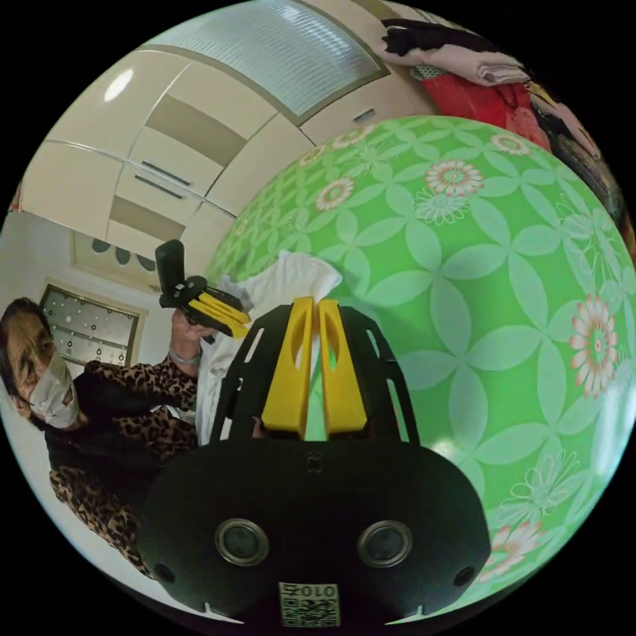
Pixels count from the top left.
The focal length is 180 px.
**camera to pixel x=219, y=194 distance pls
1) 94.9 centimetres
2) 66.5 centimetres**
2) 66.5 centimetres

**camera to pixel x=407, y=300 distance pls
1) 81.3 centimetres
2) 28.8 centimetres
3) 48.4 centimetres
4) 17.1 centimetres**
4) 17.1 centimetres

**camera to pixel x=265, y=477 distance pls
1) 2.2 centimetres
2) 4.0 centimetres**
2) 4.0 centimetres

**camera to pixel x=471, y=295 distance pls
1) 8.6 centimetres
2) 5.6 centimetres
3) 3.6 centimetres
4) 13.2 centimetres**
4) 13.2 centimetres

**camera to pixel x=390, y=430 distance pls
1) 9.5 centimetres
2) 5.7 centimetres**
2) 5.7 centimetres

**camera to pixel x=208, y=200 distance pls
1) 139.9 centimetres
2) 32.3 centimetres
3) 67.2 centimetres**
3) 67.2 centimetres

